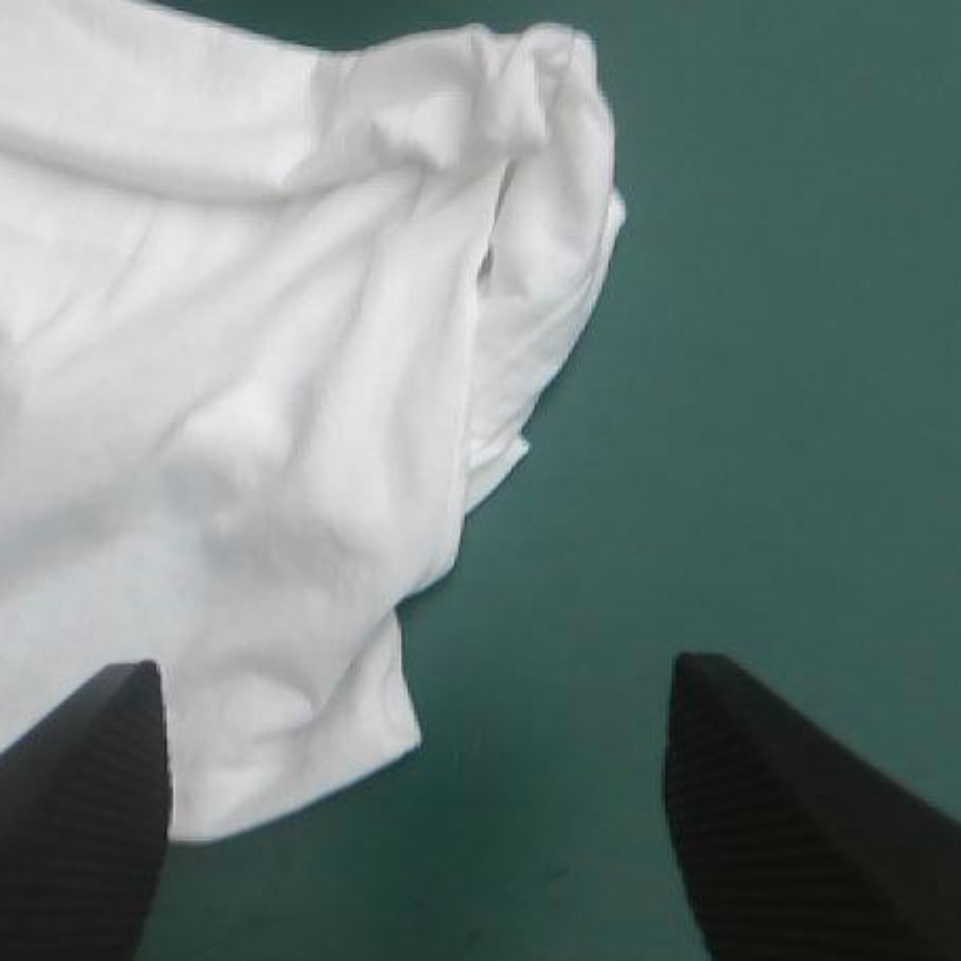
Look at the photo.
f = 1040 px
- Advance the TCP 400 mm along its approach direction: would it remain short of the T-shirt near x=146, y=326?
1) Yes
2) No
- 2
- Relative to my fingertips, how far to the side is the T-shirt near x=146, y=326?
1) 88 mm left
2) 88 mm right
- 1
